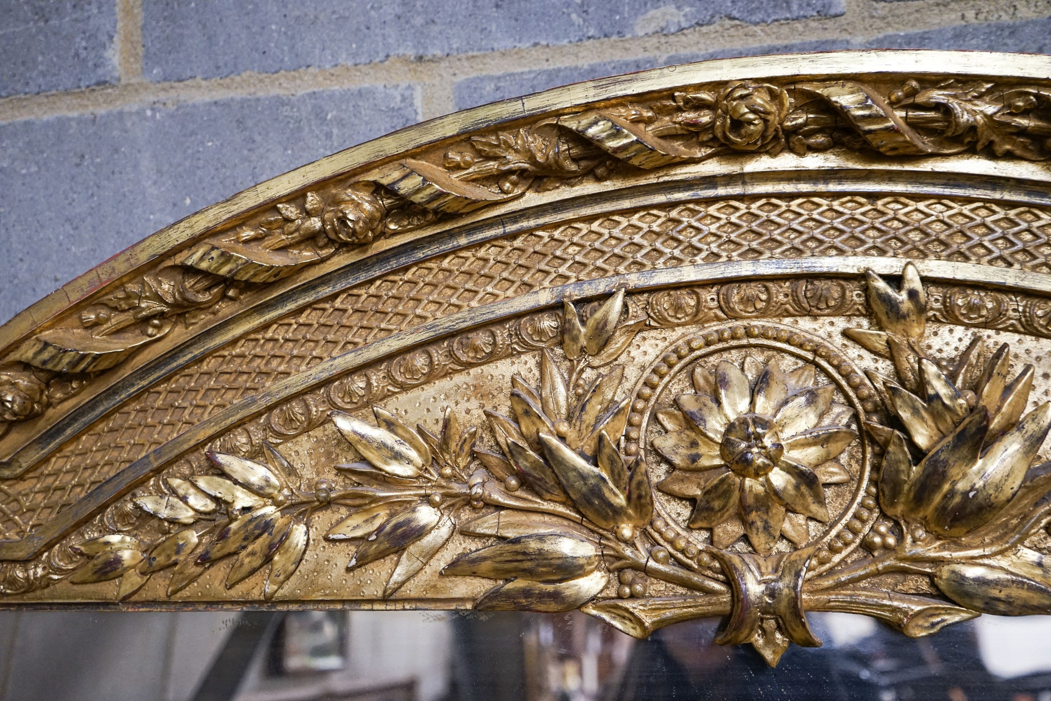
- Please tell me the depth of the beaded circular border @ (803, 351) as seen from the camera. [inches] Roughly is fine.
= 26
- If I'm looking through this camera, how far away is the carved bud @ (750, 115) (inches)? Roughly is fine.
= 26
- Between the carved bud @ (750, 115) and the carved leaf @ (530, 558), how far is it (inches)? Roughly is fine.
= 13
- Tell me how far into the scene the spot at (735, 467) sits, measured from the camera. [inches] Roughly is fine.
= 26
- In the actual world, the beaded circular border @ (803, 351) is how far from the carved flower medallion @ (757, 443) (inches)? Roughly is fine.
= 3
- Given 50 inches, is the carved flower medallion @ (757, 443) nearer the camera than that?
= yes
